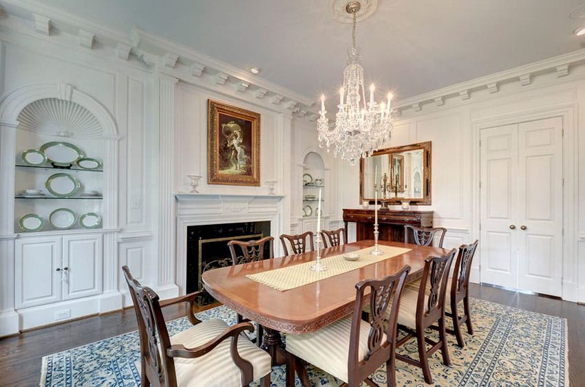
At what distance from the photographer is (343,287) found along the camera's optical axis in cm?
165

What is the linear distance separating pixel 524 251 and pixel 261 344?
3857 mm

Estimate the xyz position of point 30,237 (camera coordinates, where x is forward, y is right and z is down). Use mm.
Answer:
(2504, -2516, 423)

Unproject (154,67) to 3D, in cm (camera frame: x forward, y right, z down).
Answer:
(313, -166, -152)

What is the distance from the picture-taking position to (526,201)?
3.63 m

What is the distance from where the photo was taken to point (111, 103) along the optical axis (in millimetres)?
2986

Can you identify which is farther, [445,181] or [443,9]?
[445,181]

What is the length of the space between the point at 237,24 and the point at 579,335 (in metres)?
4.45

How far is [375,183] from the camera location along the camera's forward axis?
17.1 feet

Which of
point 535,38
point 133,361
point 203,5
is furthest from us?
point 535,38

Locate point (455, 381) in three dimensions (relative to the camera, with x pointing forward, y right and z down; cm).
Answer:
(181, 113, 130)

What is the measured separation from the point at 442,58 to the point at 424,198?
2240mm

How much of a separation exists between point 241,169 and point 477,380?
343 cm

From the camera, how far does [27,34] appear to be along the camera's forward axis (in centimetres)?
252

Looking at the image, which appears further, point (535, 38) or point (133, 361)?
point (535, 38)

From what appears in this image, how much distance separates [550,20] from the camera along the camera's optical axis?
8.28 ft

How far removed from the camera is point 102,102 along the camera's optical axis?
293cm

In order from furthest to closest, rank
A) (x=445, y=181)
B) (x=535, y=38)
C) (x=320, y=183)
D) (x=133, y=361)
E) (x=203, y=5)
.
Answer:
(x=320, y=183)
(x=445, y=181)
(x=535, y=38)
(x=203, y=5)
(x=133, y=361)

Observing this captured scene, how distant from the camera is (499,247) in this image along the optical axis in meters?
3.86

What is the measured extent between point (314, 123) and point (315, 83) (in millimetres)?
1451

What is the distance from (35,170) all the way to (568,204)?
620 cm

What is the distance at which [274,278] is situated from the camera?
1831mm

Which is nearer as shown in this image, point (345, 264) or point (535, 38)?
point (345, 264)
